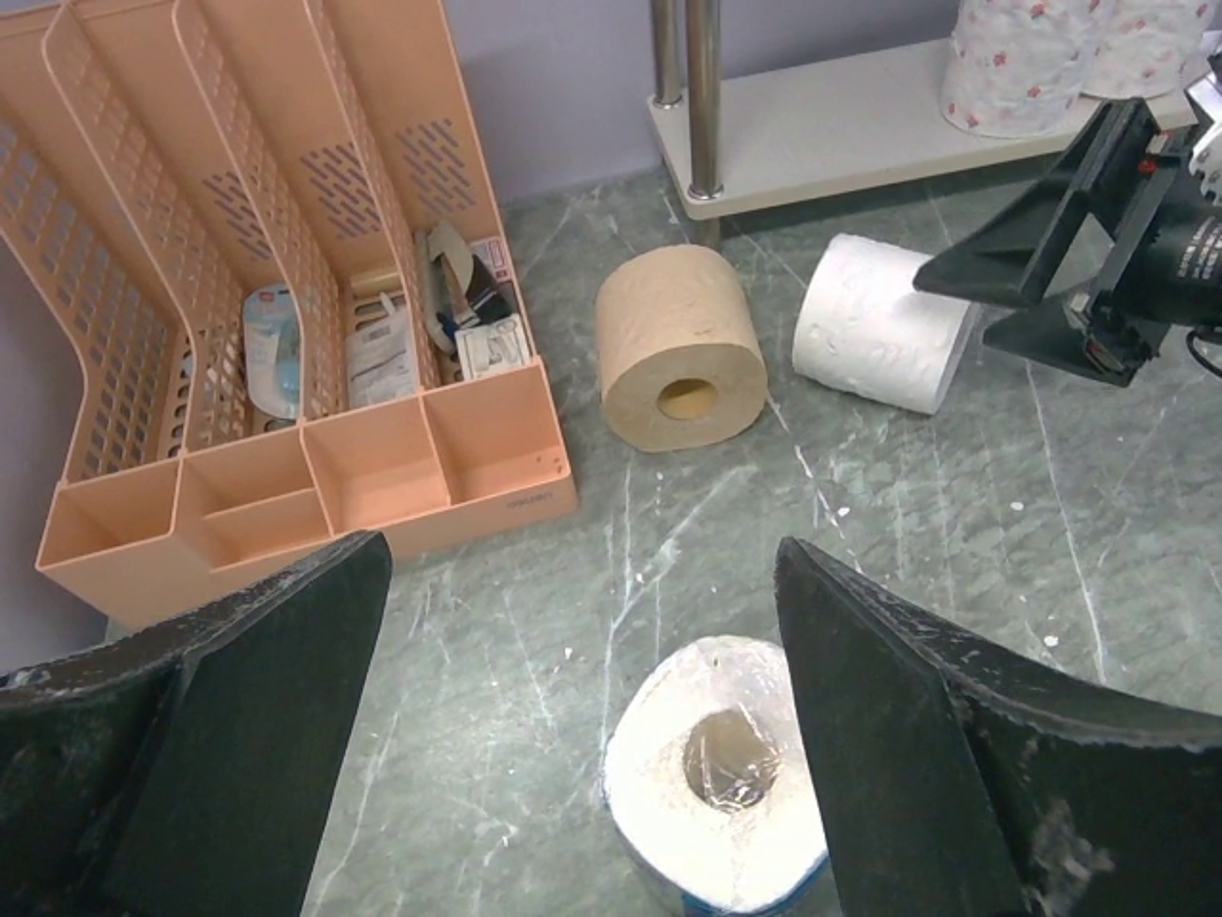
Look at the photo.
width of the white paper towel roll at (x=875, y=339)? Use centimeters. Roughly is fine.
The true width of the white paper towel roll at (x=875, y=339) is 11 centimeters.

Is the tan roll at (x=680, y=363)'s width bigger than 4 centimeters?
yes

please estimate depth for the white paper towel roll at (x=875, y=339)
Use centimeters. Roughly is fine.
The z-distance from the camera to the white paper towel roll at (x=875, y=339) is 49 centimeters.

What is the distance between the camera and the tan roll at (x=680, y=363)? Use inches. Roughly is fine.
The z-distance from the camera to the tan roll at (x=680, y=363) is 19 inches.

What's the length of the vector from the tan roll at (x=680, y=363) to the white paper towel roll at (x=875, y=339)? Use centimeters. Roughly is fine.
From the tan roll at (x=680, y=363) to the white paper towel roll at (x=875, y=339) it is 13 centimeters.

